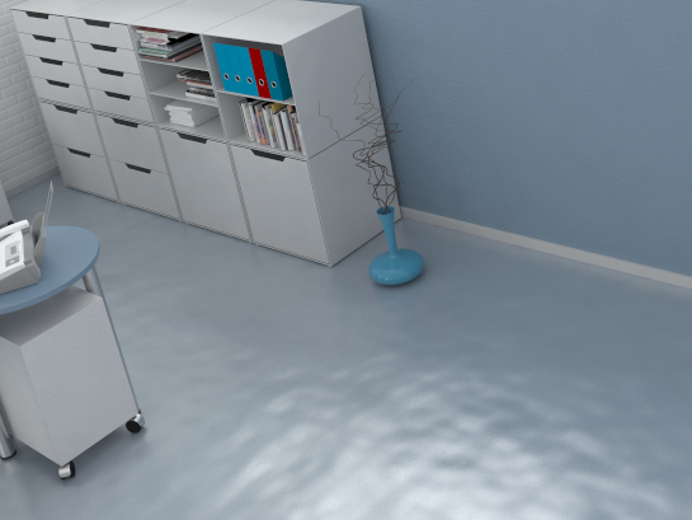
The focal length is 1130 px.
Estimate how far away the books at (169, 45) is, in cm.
575.0
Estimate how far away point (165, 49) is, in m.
5.747
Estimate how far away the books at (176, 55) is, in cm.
577.5
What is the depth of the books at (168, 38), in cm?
573.3
